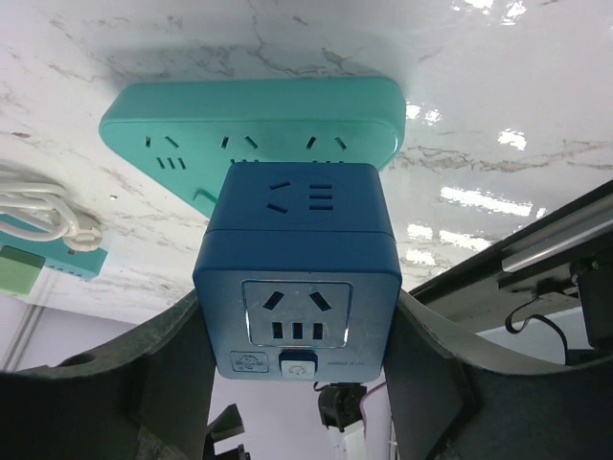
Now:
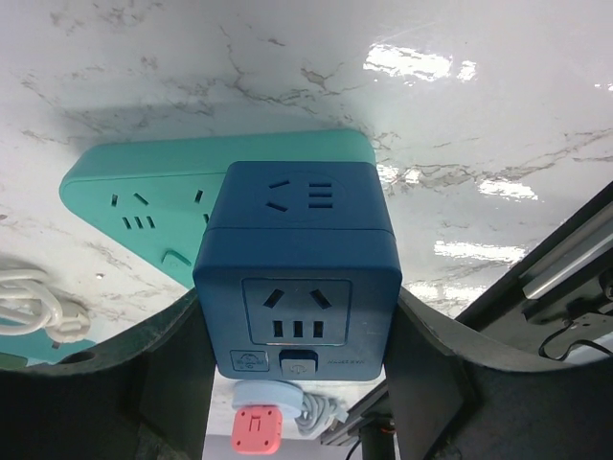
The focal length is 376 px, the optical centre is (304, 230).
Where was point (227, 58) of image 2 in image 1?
[251, 28]
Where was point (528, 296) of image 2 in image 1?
[505, 269]
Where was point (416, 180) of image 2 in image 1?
[416, 159]
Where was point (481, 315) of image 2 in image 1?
[460, 276]
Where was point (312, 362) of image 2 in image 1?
moved
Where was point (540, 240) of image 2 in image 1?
[524, 224]
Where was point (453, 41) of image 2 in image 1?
[471, 44]
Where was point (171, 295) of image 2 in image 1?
[180, 223]
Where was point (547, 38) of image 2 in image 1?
[562, 54]
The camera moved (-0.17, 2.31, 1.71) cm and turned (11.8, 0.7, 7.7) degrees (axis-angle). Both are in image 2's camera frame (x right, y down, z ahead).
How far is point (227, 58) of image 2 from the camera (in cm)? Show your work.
Same point in image 1: (251, 28)
Lens distortion: small
Corrected for the turn = (251, 28) rotated by (-11.8, -0.7, -7.7) degrees = (231, 127)
Parallax in y = 127 - 58 = 69 px
Pixels from centre = 127 - 230 = -103 px
Depth = (focal length * move down - pixels from centre * move ahead) / parallax = (376 * 2.31 - (-103) * 1.71) / 69 = (868.56 - (-176.13)) / 69 = 1044.69 / 69 = 15.1 cm
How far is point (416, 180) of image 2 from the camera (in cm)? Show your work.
Same point in image 1: (416, 159)
Lens distortion: small
Corrected for the turn = (416, 159) rotated by (-11.8, -0.7, -7.7) degrees = (404, 224)
Parallax in y = 224 - 180 = 44 px
Pixels from centre = 224 - 230 = -6 px
Depth = (focal length * move down - pixels from centre * move ahead) / parallax = (376 * 2.31 - (-6) * 1.71) / 44 = (868.56 - (-10.26)) / 44 = 878.82 / 44 = 20.0 cm
